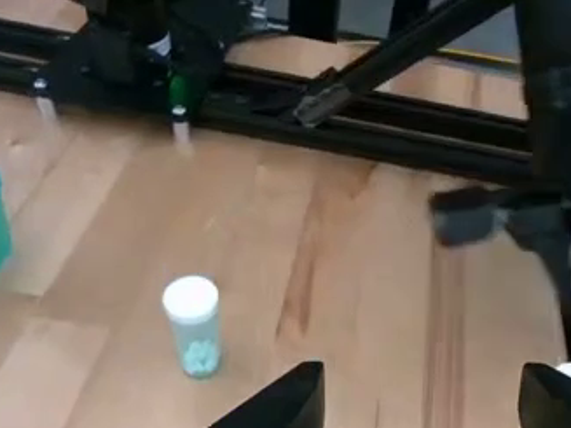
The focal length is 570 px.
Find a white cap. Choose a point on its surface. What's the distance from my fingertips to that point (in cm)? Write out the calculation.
Where the fingertips would meet: pixel (422, 397), depth ≈ 11.0 cm
White cap: pixel (191, 296), depth ≈ 28.2 cm
Forward = object depth - fingertip depth = 28.2 - 11.0 = 17.2 cm
Right of the fingertips ≈ -9.9 cm
Down from the fingertips ≈ -2.0 cm
Distance = √(forward² + right² + down²) = √(17.2² + (-9.9)² + (-2.0)²) = 19.9 cm
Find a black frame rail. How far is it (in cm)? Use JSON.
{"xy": [383, 121], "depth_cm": 49.4}
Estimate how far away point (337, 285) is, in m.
0.385
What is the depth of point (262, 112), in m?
0.460
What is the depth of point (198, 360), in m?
0.311
